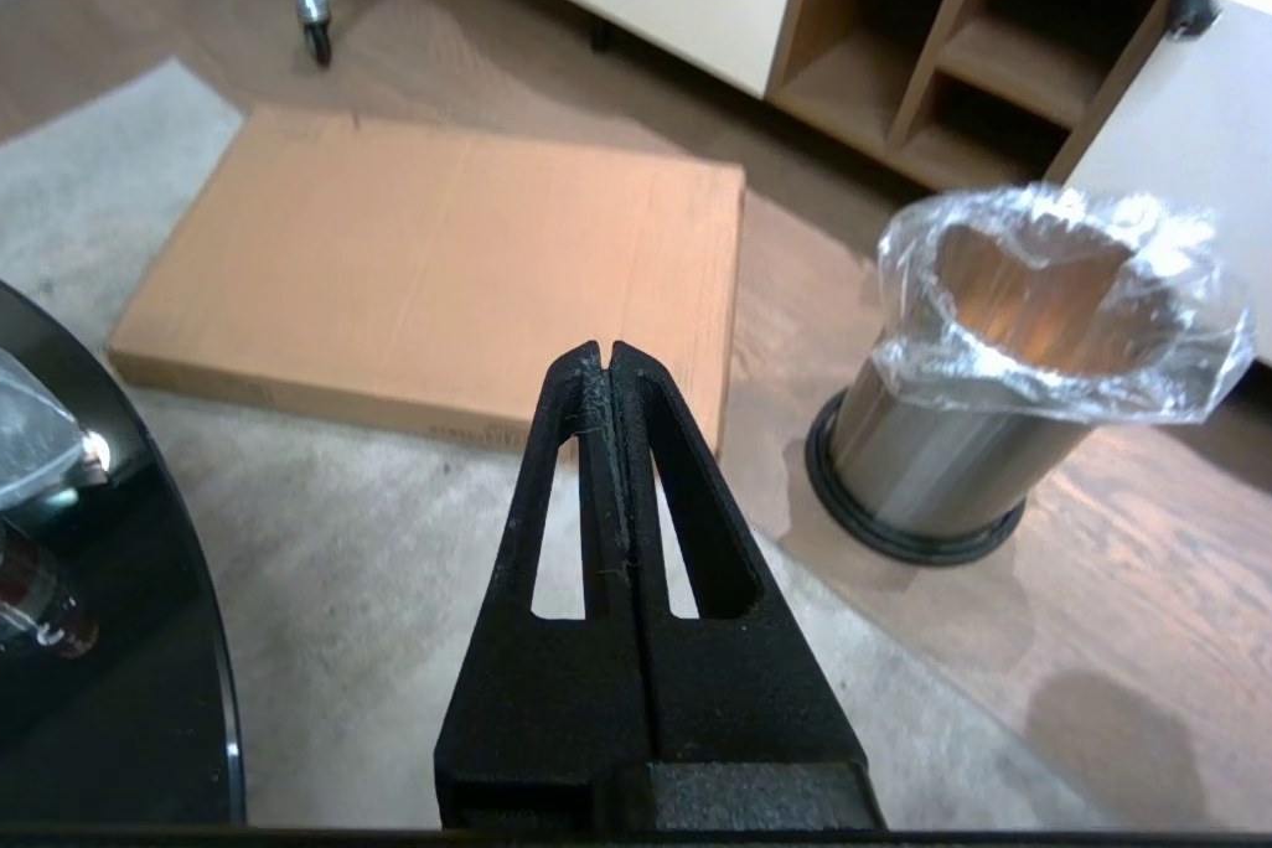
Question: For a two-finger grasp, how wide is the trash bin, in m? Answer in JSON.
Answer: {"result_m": 0.243}

